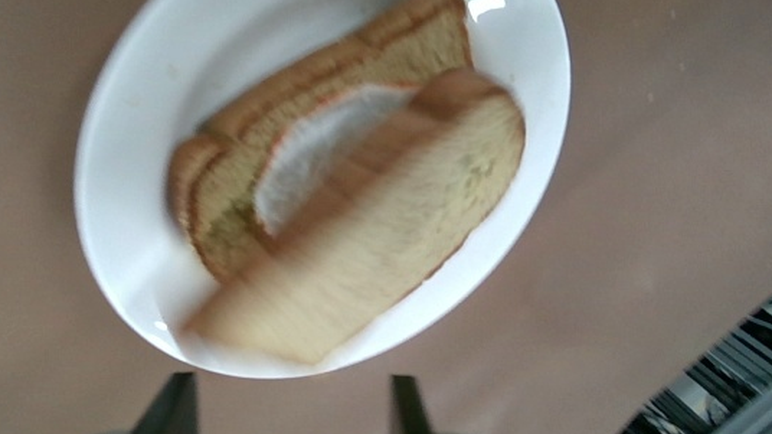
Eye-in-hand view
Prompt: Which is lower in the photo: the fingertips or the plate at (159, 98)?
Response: the fingertips

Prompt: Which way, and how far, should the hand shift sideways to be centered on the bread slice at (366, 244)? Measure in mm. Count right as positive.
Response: +23

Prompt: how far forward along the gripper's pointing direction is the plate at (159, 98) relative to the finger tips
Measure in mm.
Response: 50

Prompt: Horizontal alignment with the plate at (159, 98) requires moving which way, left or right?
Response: left

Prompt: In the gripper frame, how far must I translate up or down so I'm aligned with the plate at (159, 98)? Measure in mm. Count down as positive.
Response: -92

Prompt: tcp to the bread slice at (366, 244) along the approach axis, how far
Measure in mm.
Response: 40

